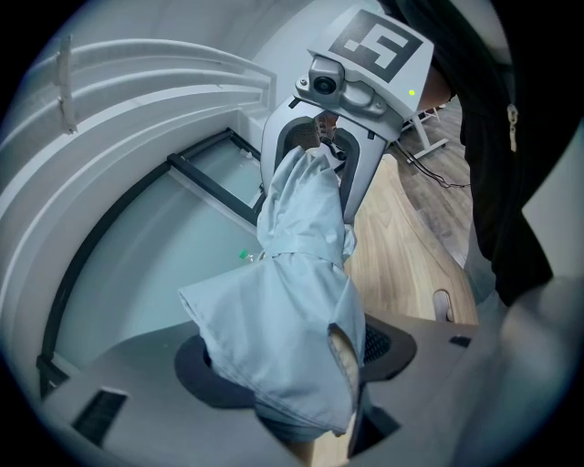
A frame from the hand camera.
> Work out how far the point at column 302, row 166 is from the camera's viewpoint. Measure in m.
0.117 meters.
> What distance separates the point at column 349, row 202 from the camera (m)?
0.120 meters.
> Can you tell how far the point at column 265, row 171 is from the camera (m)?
0.127 meters.
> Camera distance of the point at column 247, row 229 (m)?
1.199 meters.
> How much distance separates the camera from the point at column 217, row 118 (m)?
1.005 meters.
